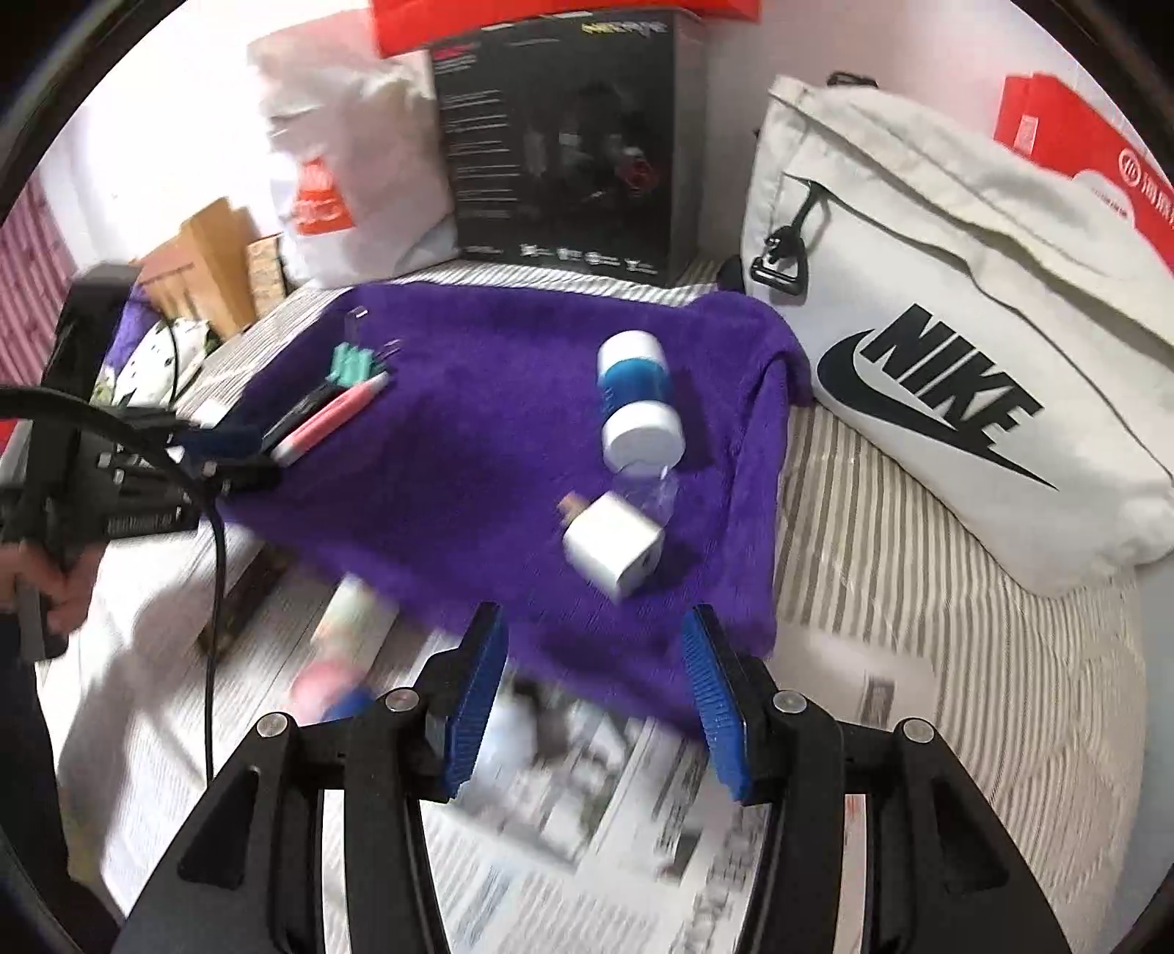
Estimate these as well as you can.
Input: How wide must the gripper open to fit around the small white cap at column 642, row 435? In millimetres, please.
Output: roughly 36 mm
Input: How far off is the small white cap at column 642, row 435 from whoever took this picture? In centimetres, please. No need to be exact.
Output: roughly 19 cm
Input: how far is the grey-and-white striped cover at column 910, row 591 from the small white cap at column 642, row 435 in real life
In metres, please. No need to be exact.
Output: roughly 0.15 m
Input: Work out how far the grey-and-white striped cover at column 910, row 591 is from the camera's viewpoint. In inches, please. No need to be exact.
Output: roughly 7 in
